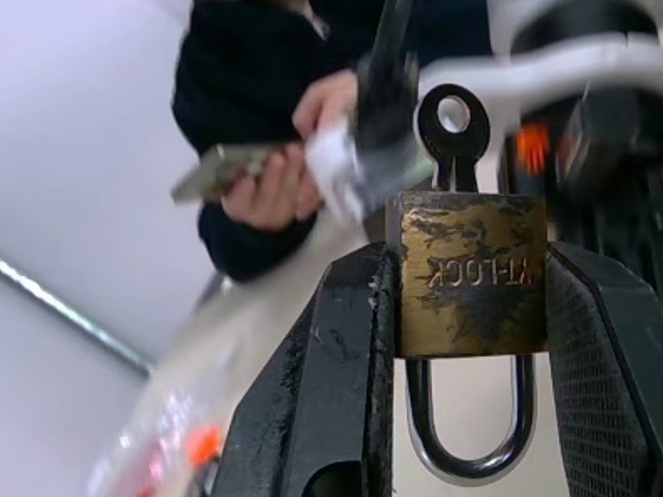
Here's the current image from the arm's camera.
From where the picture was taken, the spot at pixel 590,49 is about 16.8 cm away.
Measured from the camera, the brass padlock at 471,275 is 9.8 cm away.
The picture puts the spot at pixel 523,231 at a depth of 10.0 cm.
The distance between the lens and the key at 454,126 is 13.4 cm.
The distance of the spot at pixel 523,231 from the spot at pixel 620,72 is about 9.0 cm.
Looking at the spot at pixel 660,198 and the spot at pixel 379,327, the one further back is the spot at pixel 660,198.
